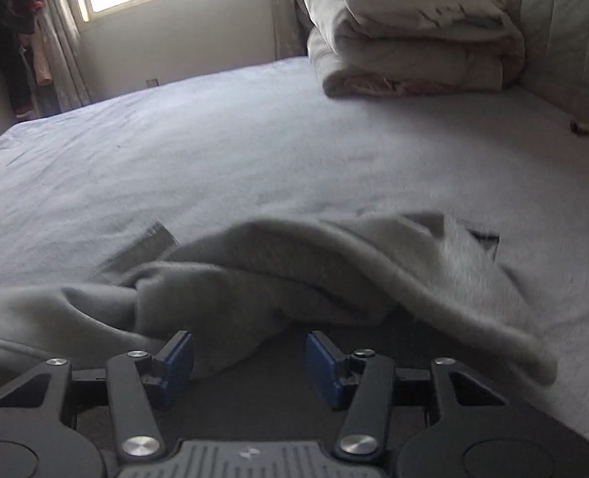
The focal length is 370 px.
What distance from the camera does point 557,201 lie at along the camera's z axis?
39.0cm

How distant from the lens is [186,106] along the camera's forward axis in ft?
3.22

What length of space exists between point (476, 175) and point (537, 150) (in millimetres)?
172

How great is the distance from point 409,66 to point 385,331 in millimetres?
695

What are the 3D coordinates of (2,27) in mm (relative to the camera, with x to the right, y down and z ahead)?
(-1760, -1371, 1472)

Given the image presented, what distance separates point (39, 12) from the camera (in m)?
1.63

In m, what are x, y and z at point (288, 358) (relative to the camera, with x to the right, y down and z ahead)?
(-0.004, 0.092, 0.274)

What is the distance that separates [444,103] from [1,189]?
1101mm

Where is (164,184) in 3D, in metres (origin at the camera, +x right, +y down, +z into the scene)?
(-0.207, -0.089, 0.565)

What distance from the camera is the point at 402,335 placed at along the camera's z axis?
0.28m

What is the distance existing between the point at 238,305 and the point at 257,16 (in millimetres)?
2404

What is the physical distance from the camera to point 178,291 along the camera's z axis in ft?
0.80

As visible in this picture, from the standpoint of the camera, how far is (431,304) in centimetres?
21.3

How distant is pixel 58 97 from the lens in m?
2.02

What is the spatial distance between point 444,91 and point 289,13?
165.0 centimetres

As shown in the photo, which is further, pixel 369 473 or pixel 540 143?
pixel 540 143

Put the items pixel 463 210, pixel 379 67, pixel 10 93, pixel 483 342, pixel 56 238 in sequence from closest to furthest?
pixel 483 342 < pixel 463 210 < pixel 56 238 < pixel 379 67 < pixel 10 93

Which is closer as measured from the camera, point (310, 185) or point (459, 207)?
point (459, 207)

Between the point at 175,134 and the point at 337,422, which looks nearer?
the point at 337,422

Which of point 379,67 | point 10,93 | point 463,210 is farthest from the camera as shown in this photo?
point 10,93

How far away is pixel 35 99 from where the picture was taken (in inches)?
76.96

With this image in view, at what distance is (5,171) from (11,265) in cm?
67.9

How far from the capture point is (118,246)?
0.43 meters
